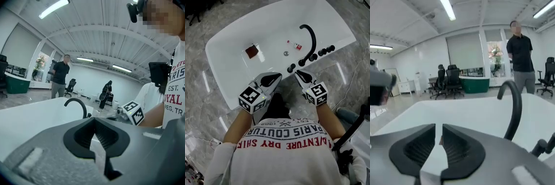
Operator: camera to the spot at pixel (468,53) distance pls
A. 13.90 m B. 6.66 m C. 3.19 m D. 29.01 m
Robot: C.
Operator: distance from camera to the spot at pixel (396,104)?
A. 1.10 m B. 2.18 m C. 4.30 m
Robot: B.
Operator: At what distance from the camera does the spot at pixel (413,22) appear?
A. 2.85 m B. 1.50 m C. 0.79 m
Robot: B.
